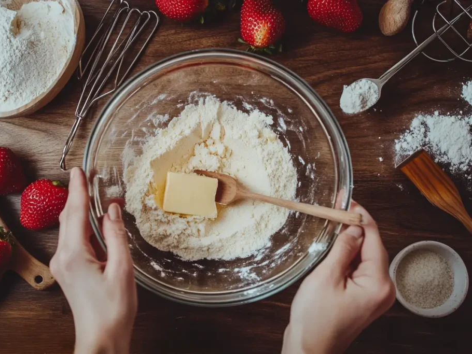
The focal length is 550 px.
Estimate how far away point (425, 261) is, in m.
0.516
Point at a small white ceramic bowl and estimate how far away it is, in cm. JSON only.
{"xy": [457, 279], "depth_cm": 51.3}
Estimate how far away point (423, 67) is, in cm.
53.2
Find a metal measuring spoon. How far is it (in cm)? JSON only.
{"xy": [405, 61], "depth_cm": 51.8}
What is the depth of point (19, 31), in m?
0.517
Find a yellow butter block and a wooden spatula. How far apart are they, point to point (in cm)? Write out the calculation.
Yellow butter block: at (190, 195), depth ≈ 50.3 cm
Wooden spatula: at (240, 192), depth ≈ 51.2 cm
Difference across the image ≈ 4.6 cm
Depth difference = 51.2 - 50.3 = 0.9 cm
Total distance = √(difference across the image² + depth difference²) = √(4.6² + 0.9²) = 4.7 cm
